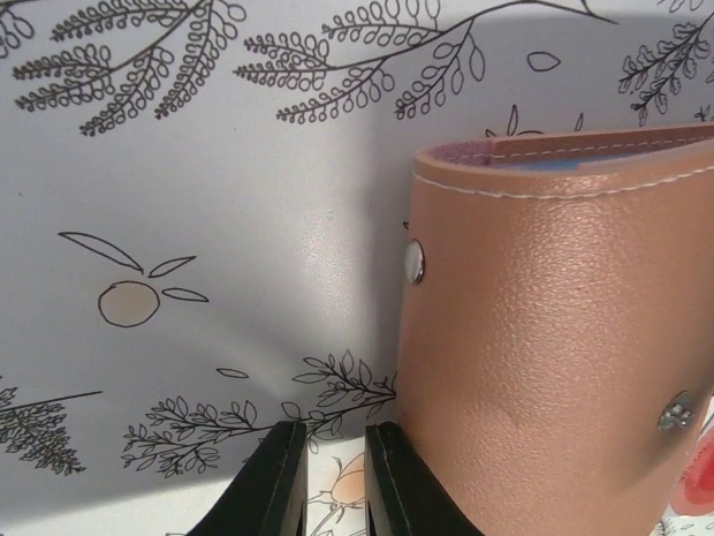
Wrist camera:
- How far is the surface at (593, 72) located from the surface at (164, 146) (centimeters)? Digits only.
= 7.1
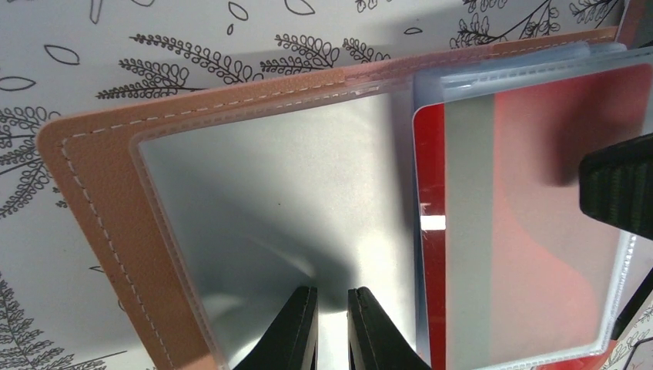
- How far is the surface at (557, 149) located from the surface at (281, 157) (centimeters)? Digits only.
= 6.8
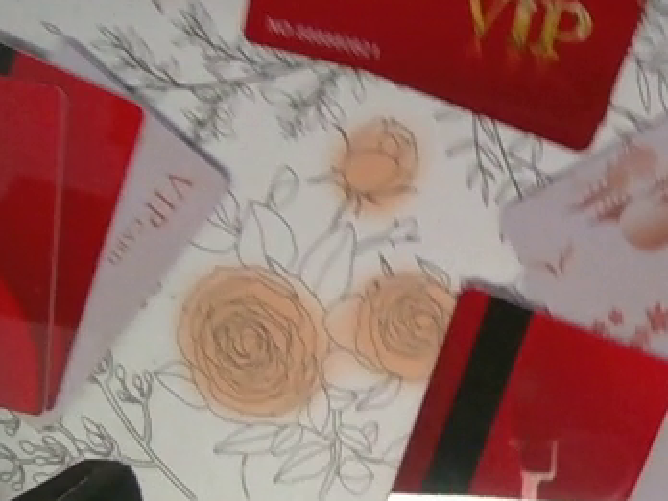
- How far is the surface at (154, 263) located from the surface at (189, 421) (centimeters)? Digits only.
= 4.1
